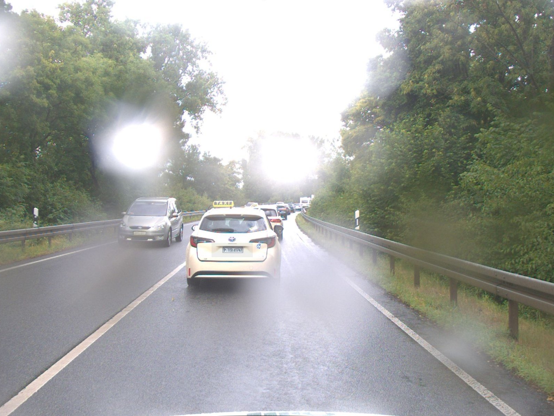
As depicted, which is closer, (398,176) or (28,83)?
(398,176)

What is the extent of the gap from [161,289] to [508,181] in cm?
680

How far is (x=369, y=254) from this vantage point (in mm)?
17284

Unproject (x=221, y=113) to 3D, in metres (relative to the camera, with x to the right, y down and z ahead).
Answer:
(-7.19, -11.59, 71.69)

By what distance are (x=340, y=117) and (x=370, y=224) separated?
10.2m

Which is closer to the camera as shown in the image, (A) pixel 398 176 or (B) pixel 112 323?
(B) pixel 112 323

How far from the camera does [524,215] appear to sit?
11017mm

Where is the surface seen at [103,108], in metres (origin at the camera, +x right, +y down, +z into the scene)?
(-8.02, -4.39, 25.63)

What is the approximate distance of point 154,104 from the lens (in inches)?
1347

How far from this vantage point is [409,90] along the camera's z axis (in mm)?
17912

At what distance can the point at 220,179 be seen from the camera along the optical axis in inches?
3133

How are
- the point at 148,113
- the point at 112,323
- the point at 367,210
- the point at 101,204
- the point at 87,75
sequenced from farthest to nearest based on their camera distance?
1. the point at 148,113
2. the point at 101,204
3. the point at 87,75
4. the point at 367,210
5. the point at 112,323

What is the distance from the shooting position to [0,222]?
17.0 m

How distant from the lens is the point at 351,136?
28.8 metres

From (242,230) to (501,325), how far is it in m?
4.32

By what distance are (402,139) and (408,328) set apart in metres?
12.0

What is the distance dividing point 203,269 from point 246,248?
31.8 inches

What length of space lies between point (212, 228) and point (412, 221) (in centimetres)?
685

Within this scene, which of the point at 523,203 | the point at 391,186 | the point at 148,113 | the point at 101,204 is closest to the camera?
the point at 523,203

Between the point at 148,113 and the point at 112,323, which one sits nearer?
the point at 112,323

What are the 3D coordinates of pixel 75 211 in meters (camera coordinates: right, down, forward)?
(-9.49, 0.18, 26.06)

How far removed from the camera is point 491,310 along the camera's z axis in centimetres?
866

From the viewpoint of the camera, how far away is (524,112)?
64.0ft
